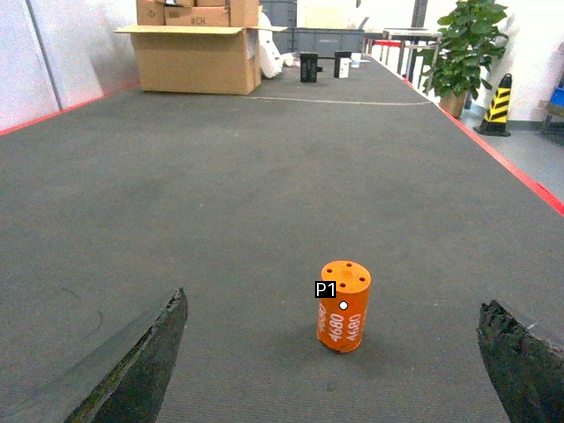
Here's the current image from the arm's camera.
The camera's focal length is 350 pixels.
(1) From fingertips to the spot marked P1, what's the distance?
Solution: ~21.6 cm
